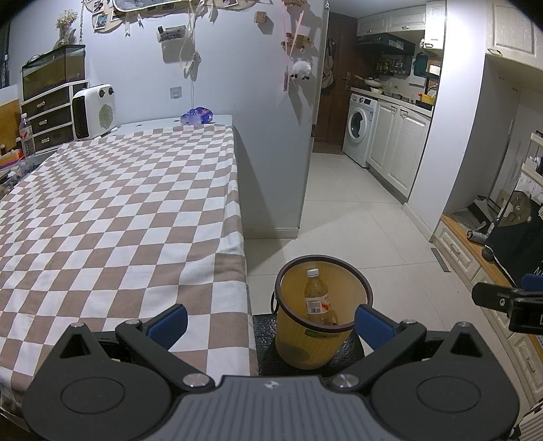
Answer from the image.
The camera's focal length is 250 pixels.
Q1. I'd like to know how much farther point (290, 109) is than point (280, 429) from where the camera is. [cm] Answer in JSON.
A1. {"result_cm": 105.8}

Q2. Point (96, 328) or point (370, 44): which one is nearer the camera? Answer in JSON.
A2. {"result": "point (96, 328)"}

Q3. Say which is more distant from the camera: point (179, 289) or point (333, 198). Answer in JSON.
A3. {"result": "point (333, 198)"}

Q4. How far from point (96, 328) is point (280, 429), in cm? Answer in JSON.
A4. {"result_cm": 25.1}

Q5. Using depth, how far is point (370, 44) from point (179, 289), in cm? Answer in JSON.
A5. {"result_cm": 333.9}

Q6. please estimate depth for point (157, 328)
[cm] Answer in JSON.
A6. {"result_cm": 10.7}

